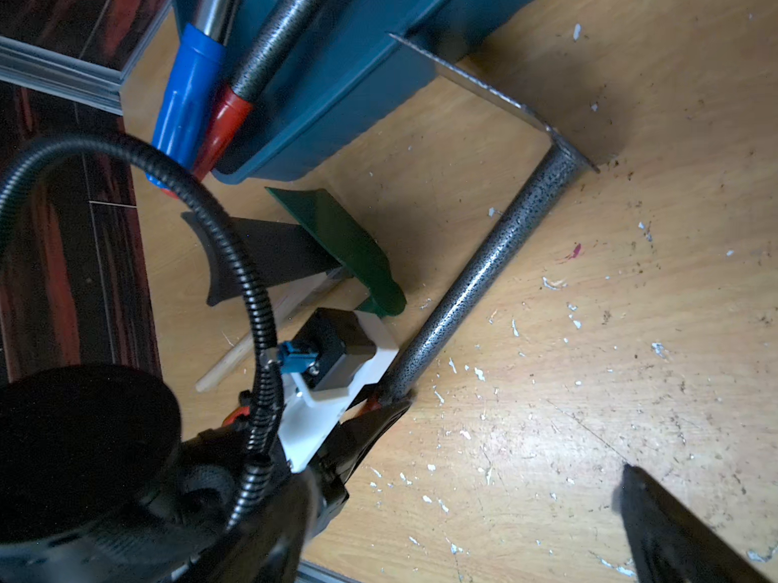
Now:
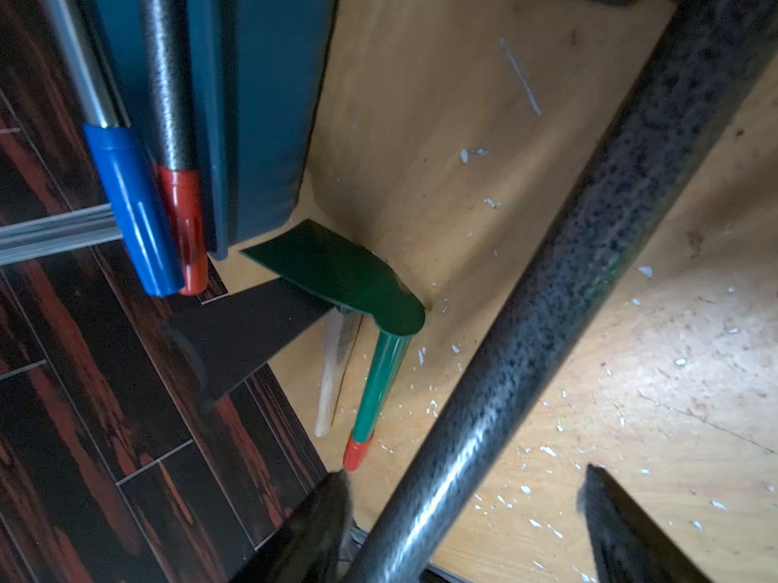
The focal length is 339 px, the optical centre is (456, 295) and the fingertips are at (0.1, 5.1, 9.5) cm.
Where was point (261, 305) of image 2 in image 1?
[267, 239]
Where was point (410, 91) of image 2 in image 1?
[470, 155]
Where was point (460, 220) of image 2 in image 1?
[466, 249]
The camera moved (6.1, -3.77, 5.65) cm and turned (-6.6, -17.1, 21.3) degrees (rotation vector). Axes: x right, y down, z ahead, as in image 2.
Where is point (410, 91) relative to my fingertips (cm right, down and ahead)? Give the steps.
Match in image 1: (470, 155)
Lens distortion: small
Corrected for the turn = (470, 155) rotated by (6.6, 17.1, -21.3) degrees = (511, 87)
Shift in x = 511 - 410 = 101 px
Pixels from centre = 511 - 456 = 55 px
Depth = (focal length * move right - pixels from centre * move ahead) / shift = (339 * 6.1 - 55 * 5.65) / 101 = (2067.9 - 310.75) / 101 = 1757.15 / 101 = 17.4 cm
Right of the camera ≈ -2.4 cm
Down from the camera ≈ -9.8 cm
From the fingertips = (right, down, depth) - fingertips = (-2.4, -9.8, 17.4) - (0.1, 5.1, 9.5) = (-2.5, -14.9, 7.9) cm
Would closing now pinch that exact spot? no
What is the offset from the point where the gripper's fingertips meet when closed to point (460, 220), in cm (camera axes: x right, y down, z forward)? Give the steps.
Match in image 1: (466, 249)
Lens distortion: small
Corrected for the turn = (466, 249) rotated by (6.6, 17.1, -21.3) degrees = (544, 186)
Shift in x = 544 - 460 = 84 px
Pixels from centre = 544 - 456 = 88 px
Depth = (focal length * move right - pixels from centre * move ahead) / shift = (339 * 6.1 - 88 * 5.65) / 84 = (2067.9 - 497.2) / 84 = 1570.7 / 84 = 18.7 cm
Right of the camera ≈ 0.2 cm
Down from the camera ≈ -3.9 cm
From the fingertips = (right, down, depth) - fingertips = (0.2, -3.9, 18.7) - (0.1, 5.1, 9.5) = (0.1, -9.0, 9.2) cm
Would closing now pinch that exact spot? no
